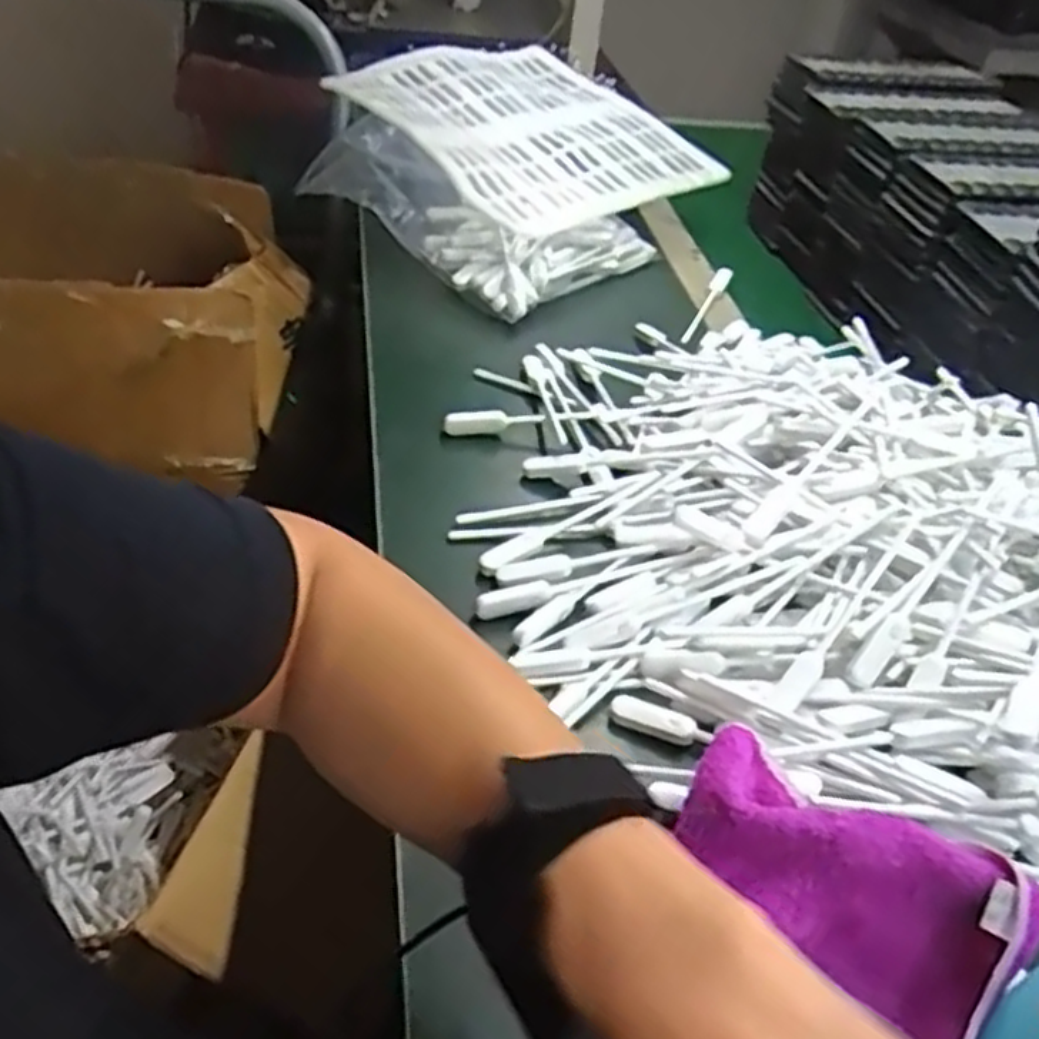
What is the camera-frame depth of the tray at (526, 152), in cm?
94.1
